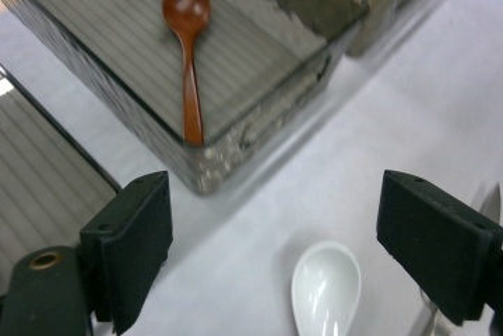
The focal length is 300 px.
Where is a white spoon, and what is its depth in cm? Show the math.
Position in the image: (326, 276)
Edge pixels: (292, 288), (359, 288)
Apparent span = 359 - 292 = 67 px
True span ~ 4.1 cm
Depth = focal length * true span / apparent span = 300 * 4.1 / 67 = 18.4 cm
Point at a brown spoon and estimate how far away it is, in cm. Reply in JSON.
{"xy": [193, 18], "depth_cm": 25.5}
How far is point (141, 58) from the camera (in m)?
0.250
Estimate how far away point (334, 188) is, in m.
0.225
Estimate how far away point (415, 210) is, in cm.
8.0
